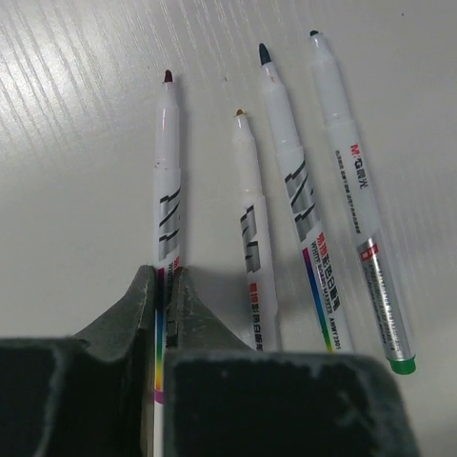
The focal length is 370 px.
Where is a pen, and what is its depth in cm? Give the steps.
Position in the image: (341, 128)
Edge pixels: (315, 31), (405, 373)
Size in pixels = √((405 - 315)² + (373 - 31)²) = 354 px
Physical size ≈ 13.0 cm
Distance = focal length · physical size / size in pixels = 370 · 13.0 / 354 = 13.6 cm
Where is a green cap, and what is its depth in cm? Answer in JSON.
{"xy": [402, 367], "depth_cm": 14.3}
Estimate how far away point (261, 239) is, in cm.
13.9
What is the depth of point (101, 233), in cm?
14.7
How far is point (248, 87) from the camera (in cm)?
12.7
